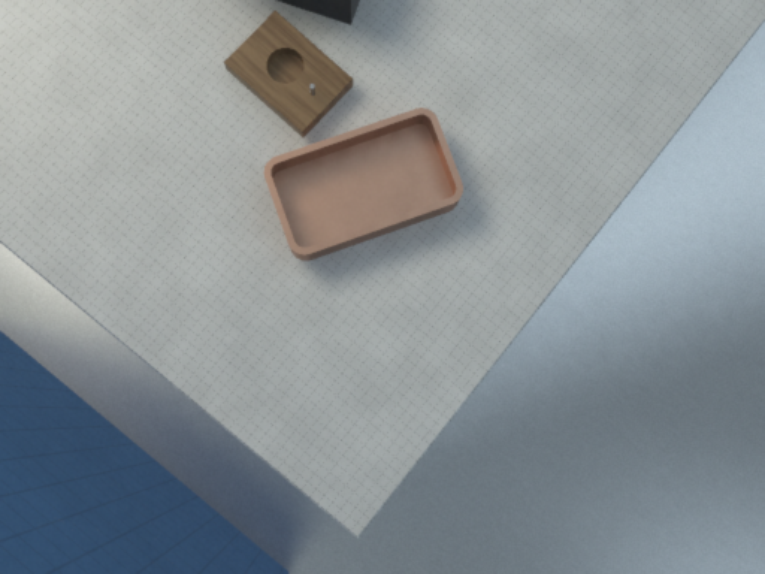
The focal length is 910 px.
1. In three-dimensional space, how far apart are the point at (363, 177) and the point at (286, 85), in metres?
0.118 m
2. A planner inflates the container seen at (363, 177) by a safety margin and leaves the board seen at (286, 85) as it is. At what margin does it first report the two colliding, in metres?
0.019 m
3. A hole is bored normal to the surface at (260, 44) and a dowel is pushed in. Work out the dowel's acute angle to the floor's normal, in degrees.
0°
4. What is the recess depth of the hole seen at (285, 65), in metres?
0.016 m
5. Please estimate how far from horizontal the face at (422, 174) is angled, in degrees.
0°
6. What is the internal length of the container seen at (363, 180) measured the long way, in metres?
0.163 m
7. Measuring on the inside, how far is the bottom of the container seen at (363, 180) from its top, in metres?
0.029 m
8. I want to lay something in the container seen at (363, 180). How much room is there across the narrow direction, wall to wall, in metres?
0.087 m
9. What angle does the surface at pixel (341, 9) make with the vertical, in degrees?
0°
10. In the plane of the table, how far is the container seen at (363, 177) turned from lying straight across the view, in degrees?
20°
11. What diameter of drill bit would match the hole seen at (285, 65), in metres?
0.037 m
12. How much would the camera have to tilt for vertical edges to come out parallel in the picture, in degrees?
82°
